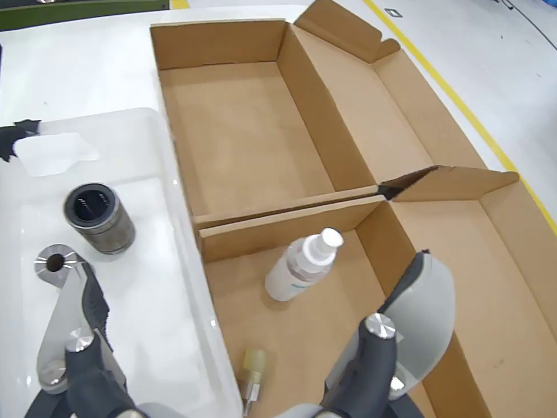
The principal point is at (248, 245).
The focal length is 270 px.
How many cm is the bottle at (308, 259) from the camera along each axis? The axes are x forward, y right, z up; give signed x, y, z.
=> (20.7, 5.0, -1.0)
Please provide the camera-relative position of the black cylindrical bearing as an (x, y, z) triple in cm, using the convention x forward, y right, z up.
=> (28.7, -15.8, 4.0)
